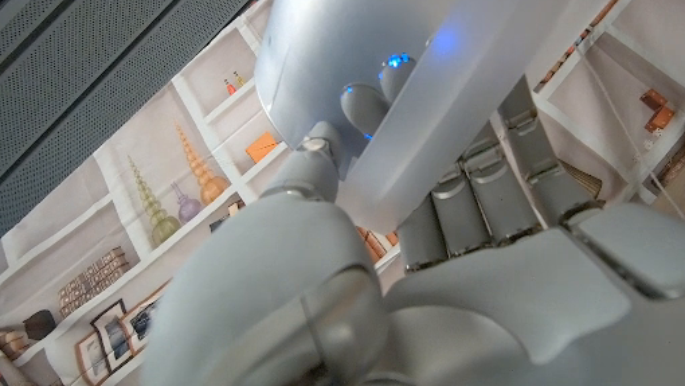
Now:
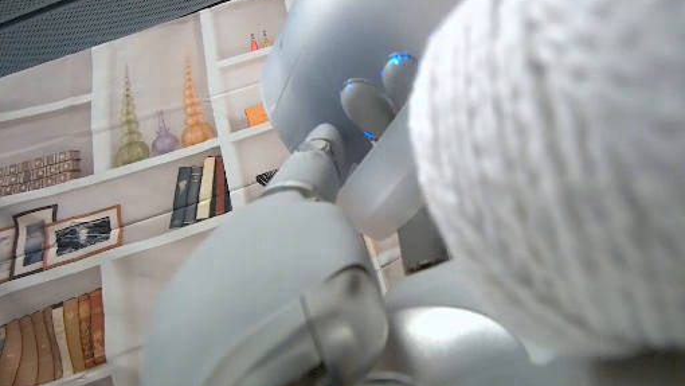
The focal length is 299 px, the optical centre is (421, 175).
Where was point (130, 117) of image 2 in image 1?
[151, 199]
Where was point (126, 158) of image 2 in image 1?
[162, 235]
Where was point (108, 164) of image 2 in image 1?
[149, 247]
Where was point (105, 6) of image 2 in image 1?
[87, 115]
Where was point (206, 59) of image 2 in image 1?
[194, 120]
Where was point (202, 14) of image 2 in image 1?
[174, 81]
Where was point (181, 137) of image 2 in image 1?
[201, 198]
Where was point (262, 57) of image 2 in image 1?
[244, 95]
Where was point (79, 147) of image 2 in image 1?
[119, 243]
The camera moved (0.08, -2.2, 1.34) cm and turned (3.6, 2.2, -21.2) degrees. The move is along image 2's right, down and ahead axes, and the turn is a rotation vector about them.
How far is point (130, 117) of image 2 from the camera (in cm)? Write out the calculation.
In image 1: (151, 199)
Lens distortion: small
With the camera's turn undone = (151, 199) rotated by (-3.6, -2.2, 21.2) degrees = (137, 114)
Disparity in x = 137 - 130 = 7 px, too small to triangulate
Depth by eye: about 55.9 cm
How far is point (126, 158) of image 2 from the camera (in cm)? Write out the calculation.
In image 1: (162, 235)
Lens distortion: small
With the camera's turn undone = (162, 235) rotated by (-3.6, -2.2, 21.2) degrees = (132, 152)
Disparity in x = 132 - 126 = 6 px, too small to triangulate
Depth by eye: about 53.5 cm
